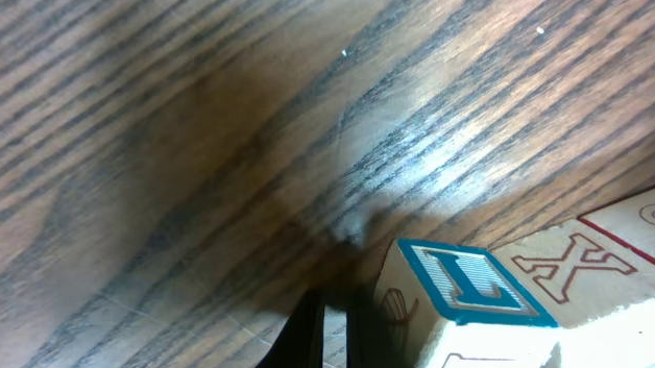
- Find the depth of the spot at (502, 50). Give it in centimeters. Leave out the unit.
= 7.4
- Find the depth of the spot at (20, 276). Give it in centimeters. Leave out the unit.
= 7.9
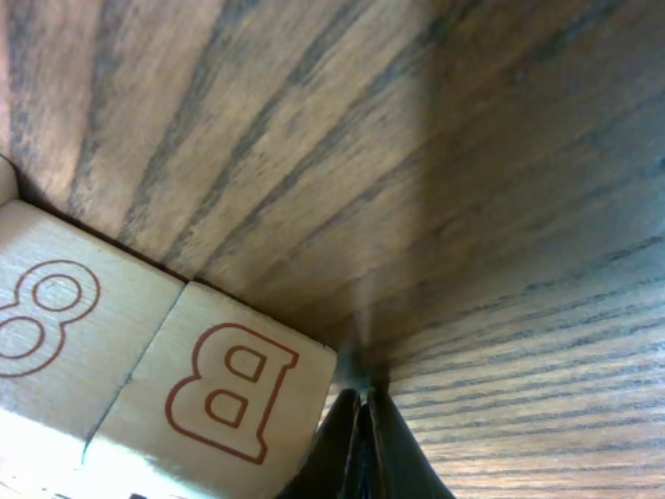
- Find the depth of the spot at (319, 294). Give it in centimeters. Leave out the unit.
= 7.2
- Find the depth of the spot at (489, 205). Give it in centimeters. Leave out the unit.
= 4.9
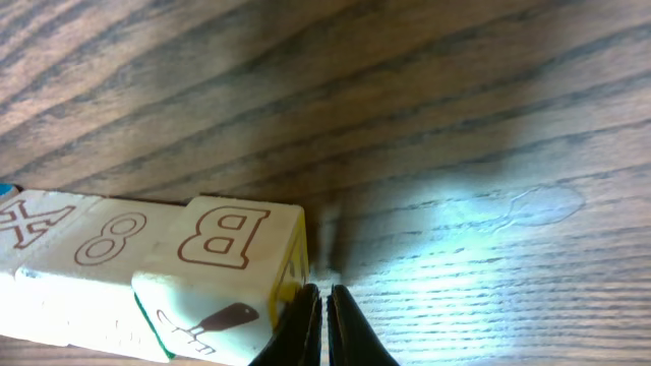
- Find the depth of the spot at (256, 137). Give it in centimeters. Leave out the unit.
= 7.7
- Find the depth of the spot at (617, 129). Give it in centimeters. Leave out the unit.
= 6.1
